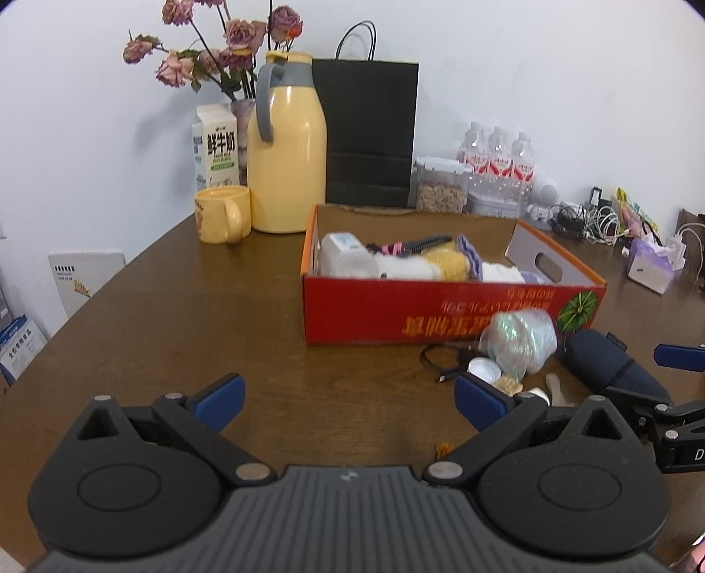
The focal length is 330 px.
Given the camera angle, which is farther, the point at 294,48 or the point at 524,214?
the point at 524,214

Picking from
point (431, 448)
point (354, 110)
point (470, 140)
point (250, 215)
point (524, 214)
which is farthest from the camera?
point (524, 214)

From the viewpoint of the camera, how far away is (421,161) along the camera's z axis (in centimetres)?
60.4

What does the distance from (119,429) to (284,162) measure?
488 millimetres

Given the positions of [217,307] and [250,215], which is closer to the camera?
[217,307]

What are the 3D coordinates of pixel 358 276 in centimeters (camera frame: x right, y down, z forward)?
(0.8, -1.8, 31.5)

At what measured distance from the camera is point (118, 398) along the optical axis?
0.703 feet

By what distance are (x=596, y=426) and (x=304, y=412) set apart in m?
0.195

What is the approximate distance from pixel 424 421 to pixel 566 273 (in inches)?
11.20

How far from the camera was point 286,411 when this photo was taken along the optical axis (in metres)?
0.229

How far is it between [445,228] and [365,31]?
505 millimetres

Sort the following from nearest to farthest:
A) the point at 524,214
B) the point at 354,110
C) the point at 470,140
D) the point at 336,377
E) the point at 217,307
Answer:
the point at 336,377 → the point at 217,307 → the point at 354,110 → the point at 470,140 → the point at 524,214

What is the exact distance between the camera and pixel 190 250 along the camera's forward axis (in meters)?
0.472

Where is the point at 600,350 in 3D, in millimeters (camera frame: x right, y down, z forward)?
(246, 55, 252)

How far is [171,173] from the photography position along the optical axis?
0.724m

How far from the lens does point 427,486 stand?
0.179ft

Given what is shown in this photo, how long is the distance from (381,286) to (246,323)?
145 mm

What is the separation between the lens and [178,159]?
27.82 inches

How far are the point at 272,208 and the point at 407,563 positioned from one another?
20.98 inches

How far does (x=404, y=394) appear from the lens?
0.249 metres

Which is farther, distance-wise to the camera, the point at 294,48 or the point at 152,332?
the point at 294,48

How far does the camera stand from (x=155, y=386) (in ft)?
0.763

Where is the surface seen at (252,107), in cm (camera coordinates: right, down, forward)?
(-18.6, -35.5, 53.4)
